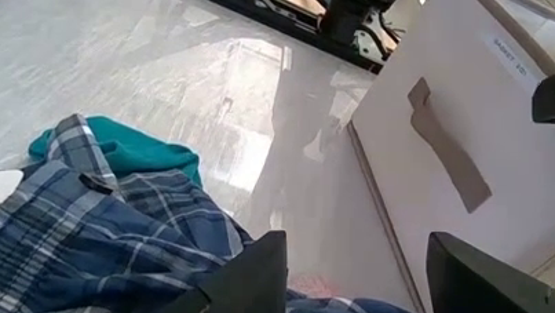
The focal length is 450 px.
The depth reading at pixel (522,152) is 30 centimetres.
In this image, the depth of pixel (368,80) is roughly 66 centimetres.
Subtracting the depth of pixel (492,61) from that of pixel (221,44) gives 23 centimetres.
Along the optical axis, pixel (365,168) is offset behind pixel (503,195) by 18 centimetres.
